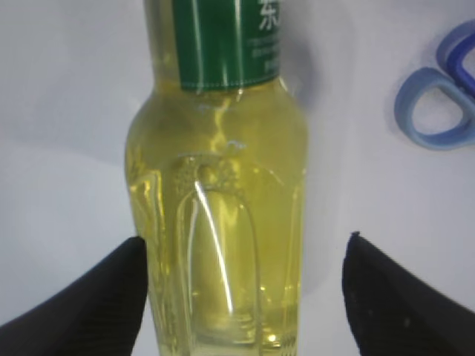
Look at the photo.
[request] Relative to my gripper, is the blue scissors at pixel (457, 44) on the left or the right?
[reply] right
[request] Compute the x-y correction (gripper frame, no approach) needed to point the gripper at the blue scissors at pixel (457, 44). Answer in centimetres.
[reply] 7.8 to the right, then 6.6 up
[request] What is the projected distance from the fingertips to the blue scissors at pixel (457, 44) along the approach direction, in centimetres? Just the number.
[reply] 4.1
